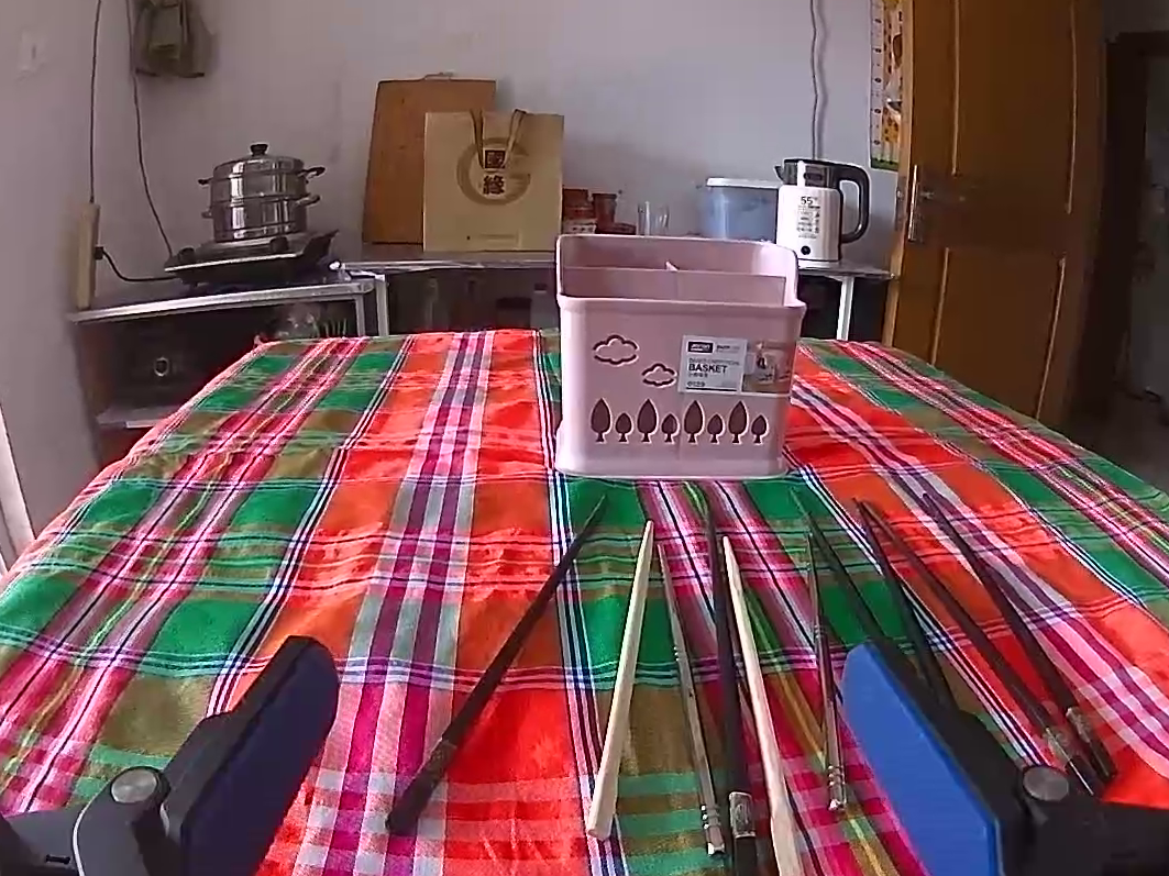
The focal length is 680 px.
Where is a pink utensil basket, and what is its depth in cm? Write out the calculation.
Location: (683, 336)
Endpoints: (561, 356), (793, 358)
Apparent size = √((793 - 561)² + (358 - 356)²) = 232 px
Physical size ≈ 13.9 cm
Distance from the camera = focal length · physical size / apparent size = 680 · 13.9 / 232 = 40.7 cm
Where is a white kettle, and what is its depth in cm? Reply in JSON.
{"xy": [811, 202], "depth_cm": 132.8}
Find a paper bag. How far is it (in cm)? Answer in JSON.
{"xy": [493, 168], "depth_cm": 139.1}
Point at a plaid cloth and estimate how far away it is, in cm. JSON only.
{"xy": [365, 496], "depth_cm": 37.3}
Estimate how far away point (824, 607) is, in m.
0.291
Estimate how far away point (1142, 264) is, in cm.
253.7
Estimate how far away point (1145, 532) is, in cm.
33.4
